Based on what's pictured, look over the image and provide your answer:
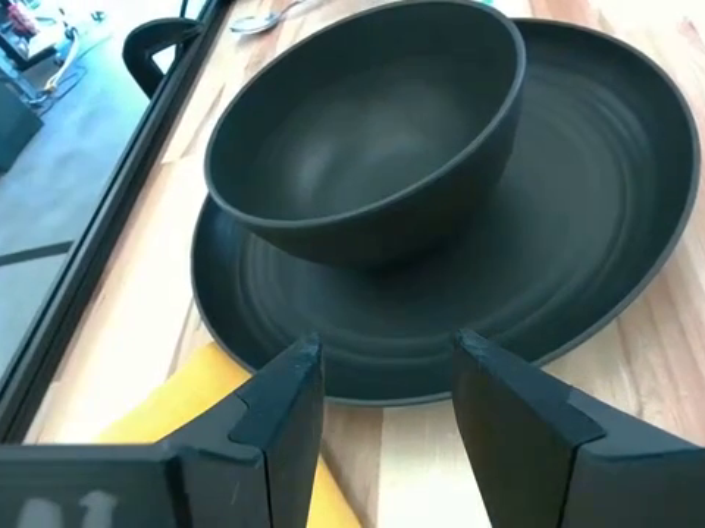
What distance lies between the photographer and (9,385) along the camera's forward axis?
280 millimetres

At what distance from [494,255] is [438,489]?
4.08 inches

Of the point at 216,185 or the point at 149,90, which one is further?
the point at 149,90

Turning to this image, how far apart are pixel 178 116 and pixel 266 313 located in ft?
0.909

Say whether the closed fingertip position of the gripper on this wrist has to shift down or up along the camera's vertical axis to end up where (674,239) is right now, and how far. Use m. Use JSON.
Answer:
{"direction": "up", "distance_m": 0.029}

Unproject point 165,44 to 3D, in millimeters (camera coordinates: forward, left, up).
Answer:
(498, 199, 233)

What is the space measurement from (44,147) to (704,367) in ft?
10.195

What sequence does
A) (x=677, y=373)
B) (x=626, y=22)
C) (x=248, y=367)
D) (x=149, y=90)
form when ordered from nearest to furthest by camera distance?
(x=677, y=373)
(x=248, y=367)
(x=626, y=22)
(x=149, y=90)

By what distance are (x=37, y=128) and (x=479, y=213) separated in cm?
327.7

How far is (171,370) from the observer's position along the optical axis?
0.261 metres

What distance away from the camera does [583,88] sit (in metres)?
0.250

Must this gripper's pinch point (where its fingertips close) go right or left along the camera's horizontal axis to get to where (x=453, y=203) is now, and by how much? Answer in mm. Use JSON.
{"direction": "right", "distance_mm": 30}

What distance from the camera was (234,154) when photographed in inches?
9.11

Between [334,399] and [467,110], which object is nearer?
[334,399]

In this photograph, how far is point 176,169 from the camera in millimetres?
382

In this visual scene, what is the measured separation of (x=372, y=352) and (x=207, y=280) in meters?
0.100

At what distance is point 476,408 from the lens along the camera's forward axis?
0.088 metres

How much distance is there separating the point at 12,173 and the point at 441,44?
9.855ft

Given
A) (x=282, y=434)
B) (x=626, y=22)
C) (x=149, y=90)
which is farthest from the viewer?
(x=149, y=90)

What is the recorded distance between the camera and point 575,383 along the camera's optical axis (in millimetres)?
184

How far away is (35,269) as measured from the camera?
1.873m

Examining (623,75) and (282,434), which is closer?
(282,434)

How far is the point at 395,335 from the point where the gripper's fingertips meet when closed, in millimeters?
106

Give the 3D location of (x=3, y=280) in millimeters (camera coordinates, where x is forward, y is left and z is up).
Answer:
(1920, 1453, -70)

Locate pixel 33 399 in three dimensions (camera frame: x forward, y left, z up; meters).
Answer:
(0.281, 0.195, -0.083)

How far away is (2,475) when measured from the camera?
3.5 centimetres

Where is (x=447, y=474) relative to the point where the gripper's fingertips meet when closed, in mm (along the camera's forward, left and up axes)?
(71, -29, -60)
